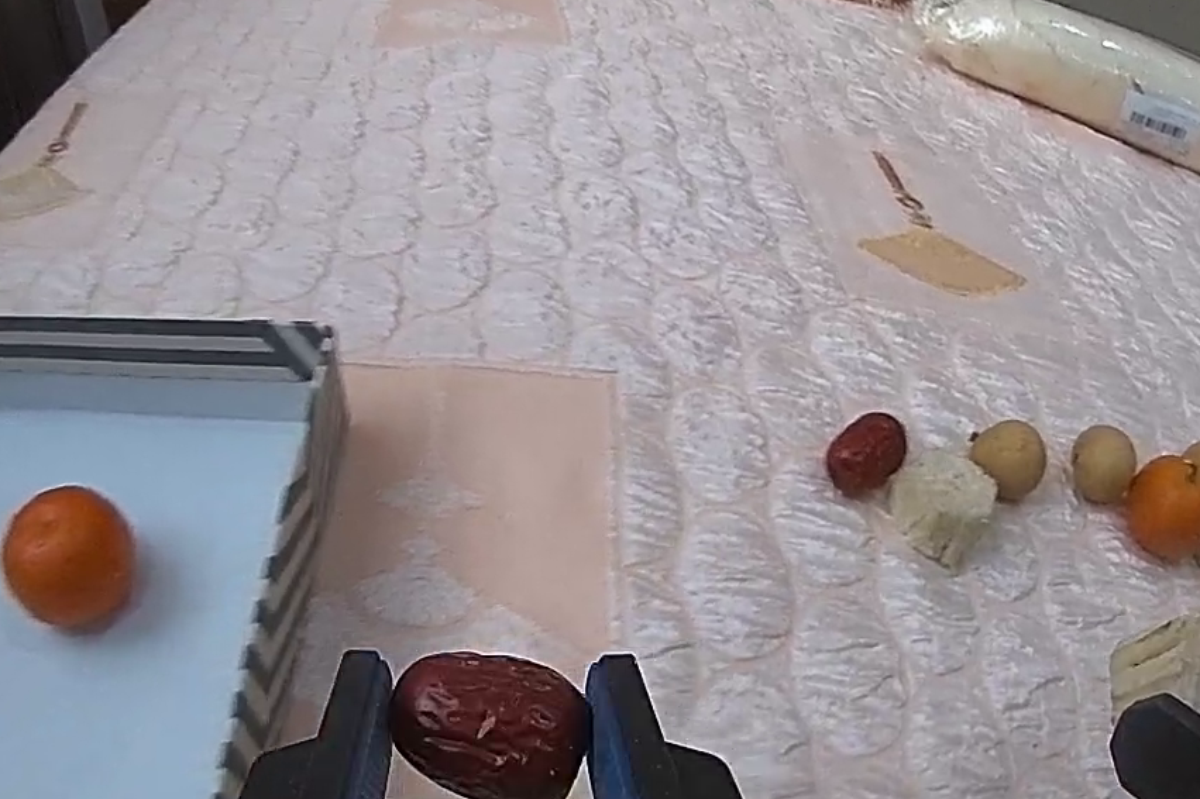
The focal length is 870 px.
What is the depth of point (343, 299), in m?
0.281
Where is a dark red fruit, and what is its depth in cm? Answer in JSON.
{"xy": [498, 729], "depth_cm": 10.8}
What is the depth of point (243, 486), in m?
0.228
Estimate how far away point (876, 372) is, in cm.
26.5
